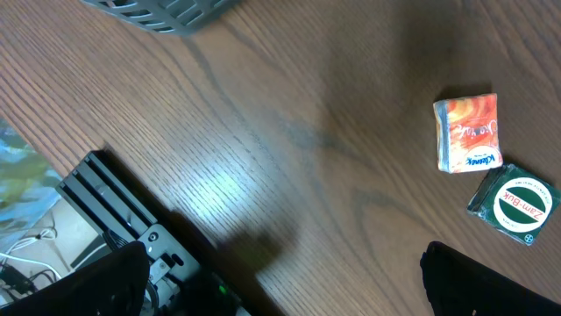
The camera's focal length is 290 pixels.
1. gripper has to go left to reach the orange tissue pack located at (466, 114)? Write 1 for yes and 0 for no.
0
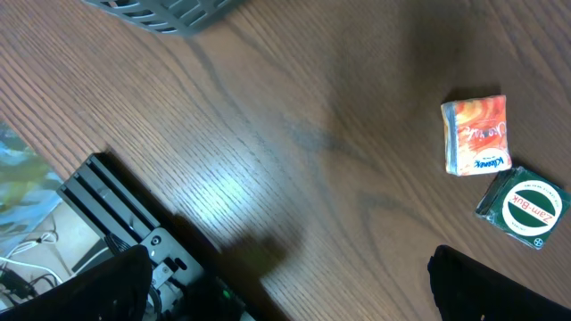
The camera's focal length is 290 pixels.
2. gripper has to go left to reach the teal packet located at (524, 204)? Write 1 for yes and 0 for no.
0
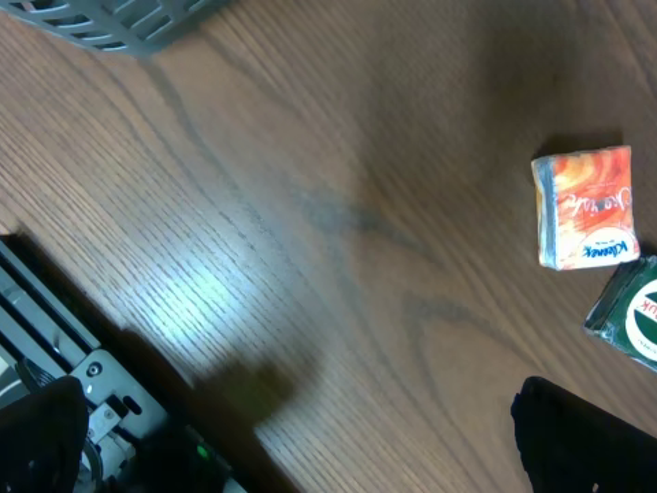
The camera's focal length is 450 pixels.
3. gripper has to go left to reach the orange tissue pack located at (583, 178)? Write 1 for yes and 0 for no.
0
